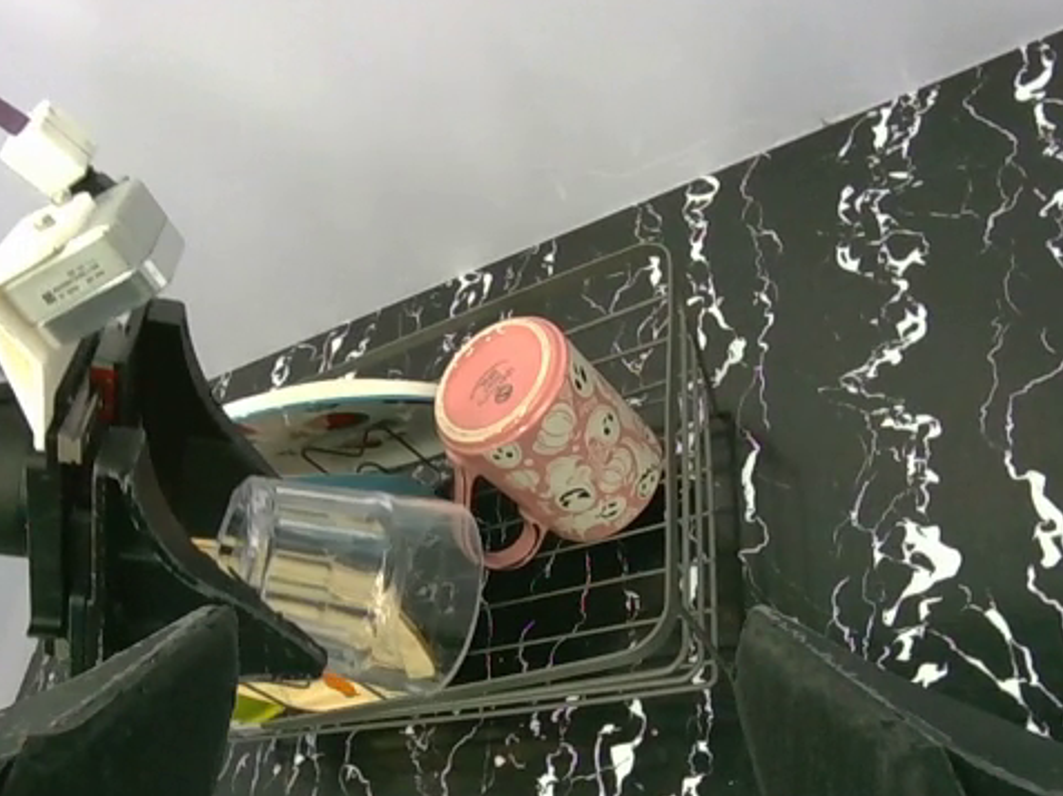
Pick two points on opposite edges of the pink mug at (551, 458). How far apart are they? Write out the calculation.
Actual span ≈ 13.7 cm
Endpoints: (491, 329), (590, 541)
Span in pixels = √((590 - 491)² + (541 - 329)²) = 234 px
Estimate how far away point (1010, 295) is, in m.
0.477
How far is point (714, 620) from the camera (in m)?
0.477
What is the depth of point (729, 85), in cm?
61.0
